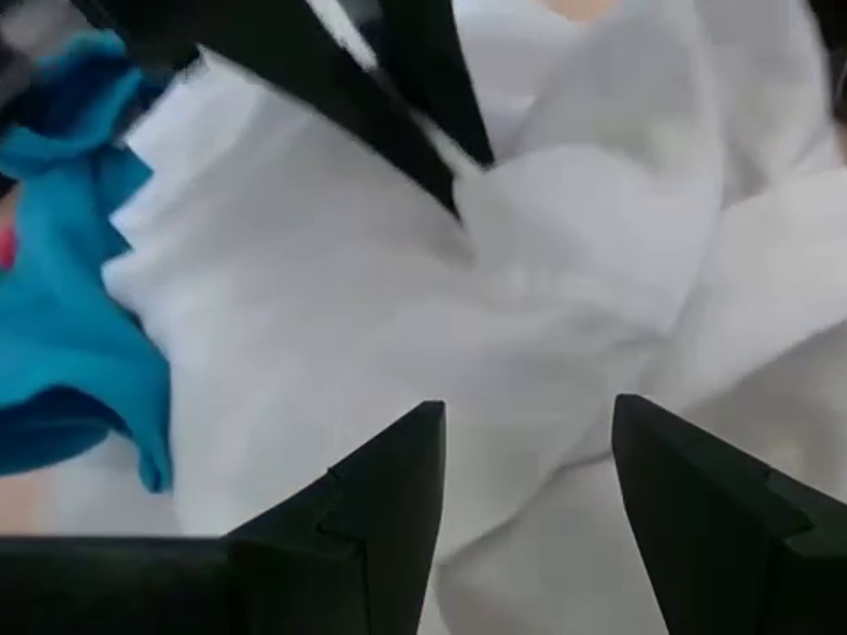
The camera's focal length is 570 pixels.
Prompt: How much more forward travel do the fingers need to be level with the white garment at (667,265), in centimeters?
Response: 1.7 cm.

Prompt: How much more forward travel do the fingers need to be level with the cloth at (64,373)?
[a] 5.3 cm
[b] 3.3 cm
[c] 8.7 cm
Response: c

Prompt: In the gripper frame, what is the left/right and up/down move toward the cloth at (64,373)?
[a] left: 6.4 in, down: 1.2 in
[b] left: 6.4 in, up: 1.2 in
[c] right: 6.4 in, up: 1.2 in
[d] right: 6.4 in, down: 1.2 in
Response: a

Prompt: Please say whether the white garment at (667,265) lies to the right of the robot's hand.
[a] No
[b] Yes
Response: b

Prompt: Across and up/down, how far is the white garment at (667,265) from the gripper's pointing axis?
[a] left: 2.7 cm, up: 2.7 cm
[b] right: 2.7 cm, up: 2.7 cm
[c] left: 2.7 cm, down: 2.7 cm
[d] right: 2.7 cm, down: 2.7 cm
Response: b

